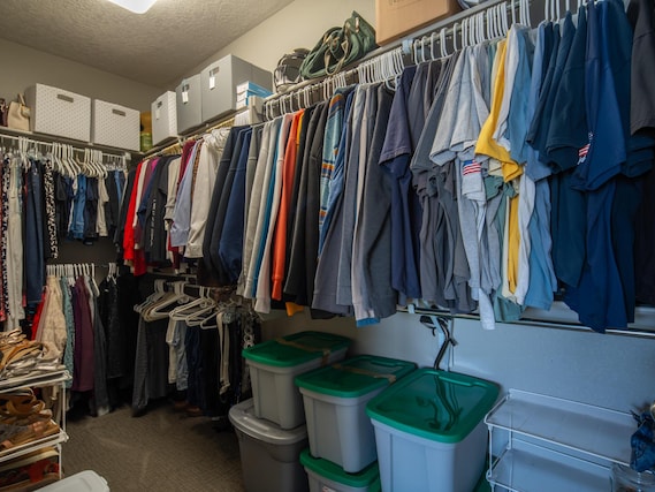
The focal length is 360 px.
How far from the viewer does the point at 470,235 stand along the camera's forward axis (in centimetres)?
95

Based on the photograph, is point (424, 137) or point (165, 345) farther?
point (165, 345)

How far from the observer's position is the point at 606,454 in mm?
1007

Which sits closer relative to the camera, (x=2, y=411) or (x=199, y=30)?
(x=2, y=411)

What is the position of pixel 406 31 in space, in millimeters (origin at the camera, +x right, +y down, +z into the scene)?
(296, -800, 1337)

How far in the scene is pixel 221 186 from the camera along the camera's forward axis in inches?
62.9

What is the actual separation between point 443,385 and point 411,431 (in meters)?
0.39

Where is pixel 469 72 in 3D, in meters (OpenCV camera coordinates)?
(0.39, -0.49, 1.00)

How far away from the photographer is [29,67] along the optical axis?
284 cm

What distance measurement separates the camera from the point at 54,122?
2624 mm

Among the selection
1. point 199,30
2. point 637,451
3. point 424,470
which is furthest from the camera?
point 199,30

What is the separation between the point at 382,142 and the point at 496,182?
1.24 feet

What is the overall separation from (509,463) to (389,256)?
894 millimetres

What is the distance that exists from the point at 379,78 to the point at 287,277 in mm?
886

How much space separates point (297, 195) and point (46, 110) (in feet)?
8.04

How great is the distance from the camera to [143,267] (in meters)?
2.54

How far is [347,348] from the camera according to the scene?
75.4 inches

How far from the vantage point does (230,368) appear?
2196mm

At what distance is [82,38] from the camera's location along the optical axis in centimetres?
270

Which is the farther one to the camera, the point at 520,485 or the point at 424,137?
the point at 520,485

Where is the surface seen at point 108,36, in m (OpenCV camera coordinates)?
(-1.66, -1.59, 2.68)

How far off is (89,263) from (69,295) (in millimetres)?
588

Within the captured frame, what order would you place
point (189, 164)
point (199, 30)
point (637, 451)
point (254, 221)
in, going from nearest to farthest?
point (637, 451), point (254, 221), point (189, 164), point (199, 30)
